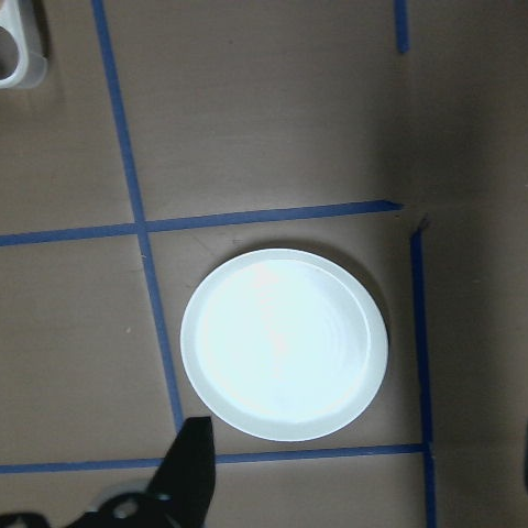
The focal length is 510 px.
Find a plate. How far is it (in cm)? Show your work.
Position in the image: (285, 334)
Endpoints: (180, 344), (387, 344)
Size in the image = 387 - 180 = 207 px
Real size ~ 18.7 cm
Distance = focal length * real size / size in the image = 510 * 18.7 / 207 = 46.1 cm
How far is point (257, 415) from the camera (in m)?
0.48
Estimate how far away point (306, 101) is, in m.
0.41
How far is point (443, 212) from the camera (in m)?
0.43
